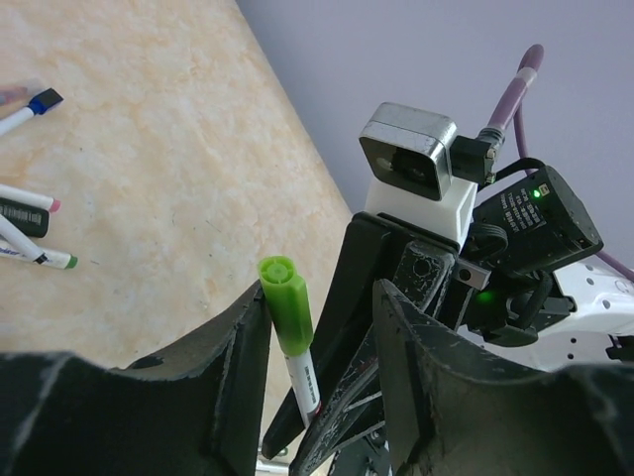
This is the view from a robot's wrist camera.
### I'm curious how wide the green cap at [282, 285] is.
12 mm

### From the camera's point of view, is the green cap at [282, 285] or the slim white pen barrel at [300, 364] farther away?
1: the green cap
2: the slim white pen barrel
2

